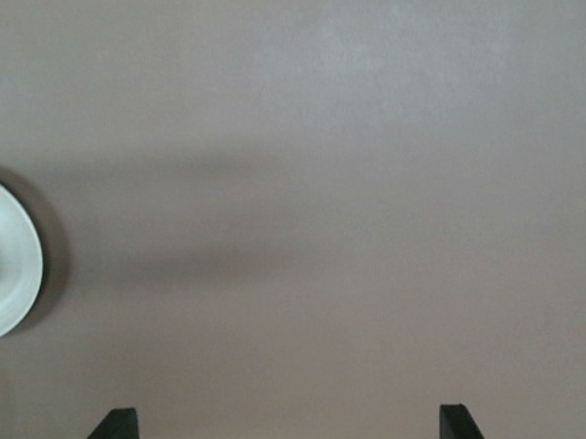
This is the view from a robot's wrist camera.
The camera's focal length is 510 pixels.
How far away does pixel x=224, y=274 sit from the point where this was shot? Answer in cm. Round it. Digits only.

57

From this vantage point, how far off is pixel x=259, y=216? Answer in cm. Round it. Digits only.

55

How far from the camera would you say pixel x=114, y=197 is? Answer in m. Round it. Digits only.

0.55

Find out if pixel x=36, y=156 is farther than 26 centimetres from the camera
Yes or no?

Yes.

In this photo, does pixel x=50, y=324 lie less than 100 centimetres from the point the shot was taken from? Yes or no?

Yes.

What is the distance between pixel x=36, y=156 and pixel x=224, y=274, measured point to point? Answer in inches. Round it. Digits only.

9

